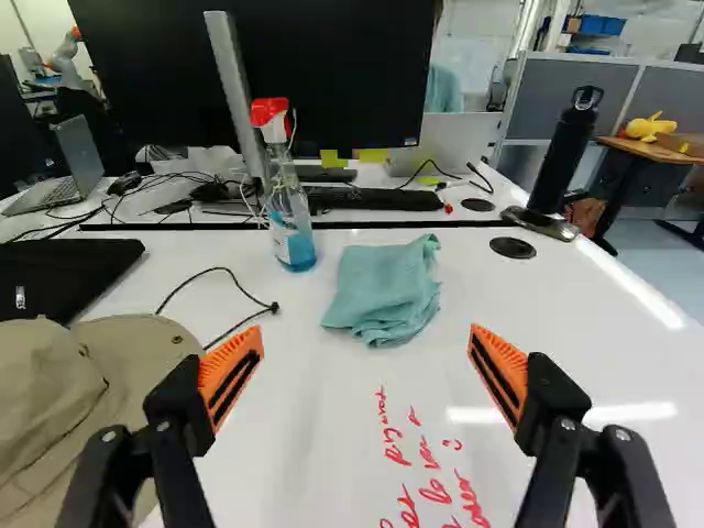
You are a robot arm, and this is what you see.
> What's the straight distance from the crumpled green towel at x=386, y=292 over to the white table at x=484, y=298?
0.178 meters.
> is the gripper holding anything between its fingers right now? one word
No
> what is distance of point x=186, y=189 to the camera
0.710 meters.
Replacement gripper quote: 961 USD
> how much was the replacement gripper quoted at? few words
961 USD
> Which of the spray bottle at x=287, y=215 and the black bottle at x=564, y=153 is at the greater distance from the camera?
The black bottle.
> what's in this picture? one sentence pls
A robot gripper with orange-tipped fingers is over a white table holding a teal cloth, a spray bottle with blue liquid, a beige hat and some cables, with monitors and a laptop behind.
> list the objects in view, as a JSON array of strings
["teal cloth", "spray bottle", "black bottle", "beige hat", "black cable", "keyboard", "monitor", "laptop", "yellow plush toy", "red handwriting", "gripper fingers"]
